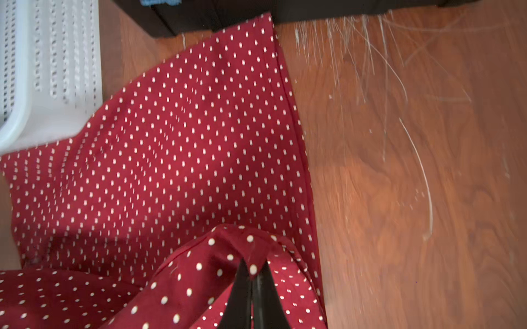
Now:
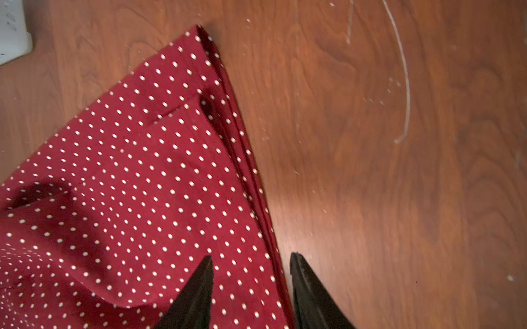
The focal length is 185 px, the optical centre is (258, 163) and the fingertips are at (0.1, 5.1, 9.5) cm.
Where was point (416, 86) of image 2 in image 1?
[436, 197]
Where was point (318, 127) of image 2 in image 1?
[363, 220]
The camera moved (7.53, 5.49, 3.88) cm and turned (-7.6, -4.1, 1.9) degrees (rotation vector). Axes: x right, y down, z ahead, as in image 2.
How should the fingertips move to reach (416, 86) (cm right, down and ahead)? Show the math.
In image 1: (436, 197)
Lens distortion: small, but non-square pixels can throw off triangulation
Estimated depth: about 13.5 cm
Right of the camera: about 11.6 cm
Down from the camera: about -5.3 cm
Offset = (right, down, depth) - fingertips = (11.6, -5.3, 13.5) - (0.1, 5.1, 9.5) = (11.5, -10.4, 4.0) cm
Would closing now pinch that exact spot? no
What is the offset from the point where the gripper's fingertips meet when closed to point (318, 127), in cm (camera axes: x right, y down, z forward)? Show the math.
In image 1: (363, 220)
Lens distortion: small, but non-square pixels can throw off triangulation
Estimated depth: about 15.1 cm
Right of the camera: about 4.9 cm
Down from the camera: about -2.7 cm
Offset = (right, down, depth) - fingertips = (4.9, -2.7, 15.1) - (0.1, 5.1, 9.5) = (4.8, -7.8, 5.6) cm
Would closing now pinch that exact spot? no
